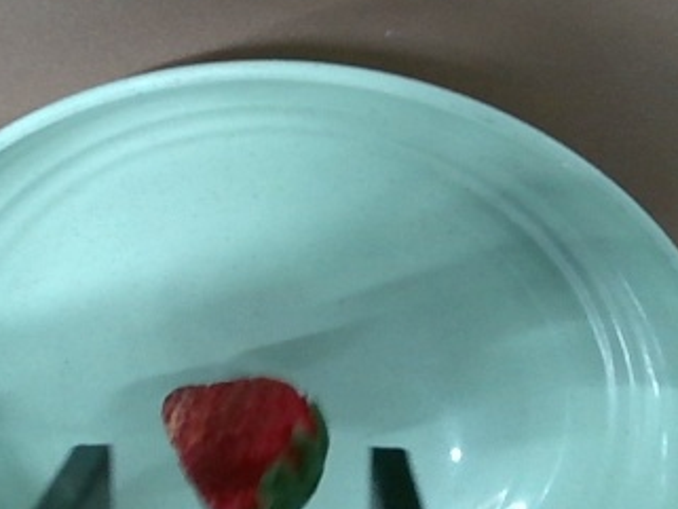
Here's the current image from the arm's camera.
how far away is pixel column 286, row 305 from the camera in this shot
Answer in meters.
Roughly 0.19 meters from the viewpoint.

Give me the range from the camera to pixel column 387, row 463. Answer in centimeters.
The camera is 16 centimeters from pixel column 387, row 463.

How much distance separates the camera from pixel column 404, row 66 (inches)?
Maybe 6 inches.

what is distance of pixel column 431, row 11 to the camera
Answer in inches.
Somewhere near 6 inches.

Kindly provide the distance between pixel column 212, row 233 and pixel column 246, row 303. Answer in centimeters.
My estimate is 2 centimeters.

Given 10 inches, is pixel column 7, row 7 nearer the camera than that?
yep

